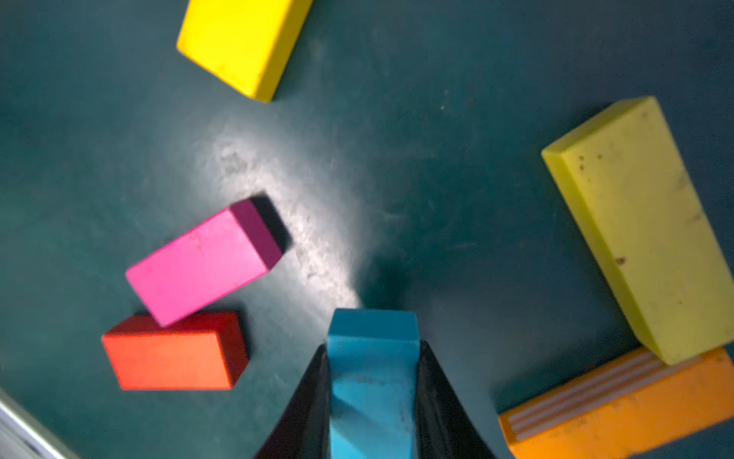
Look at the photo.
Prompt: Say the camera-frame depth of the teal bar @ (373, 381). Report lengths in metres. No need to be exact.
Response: ~0.08 m

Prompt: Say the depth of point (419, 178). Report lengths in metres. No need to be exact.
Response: ~0.10 m

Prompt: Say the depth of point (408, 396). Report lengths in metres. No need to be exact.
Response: ~0.09 m

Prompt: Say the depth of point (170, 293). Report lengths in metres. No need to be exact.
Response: ~0.11 m

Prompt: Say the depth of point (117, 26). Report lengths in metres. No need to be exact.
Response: ~0.10 m

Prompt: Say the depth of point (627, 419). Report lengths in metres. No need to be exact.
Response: ~0.10 m

